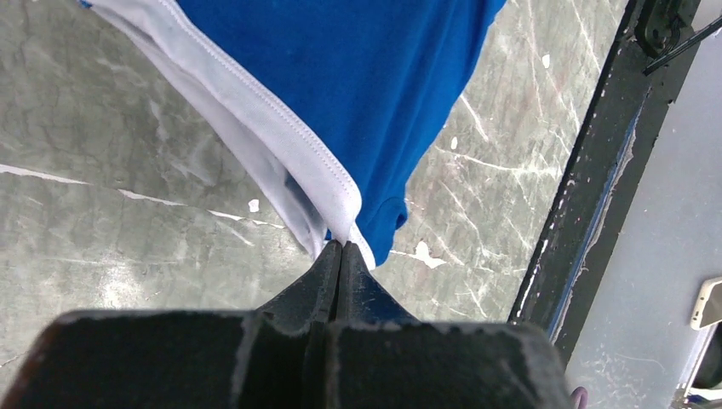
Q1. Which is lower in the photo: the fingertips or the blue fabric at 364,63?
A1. The fingertips

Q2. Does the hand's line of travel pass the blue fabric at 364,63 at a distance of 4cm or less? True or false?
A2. True

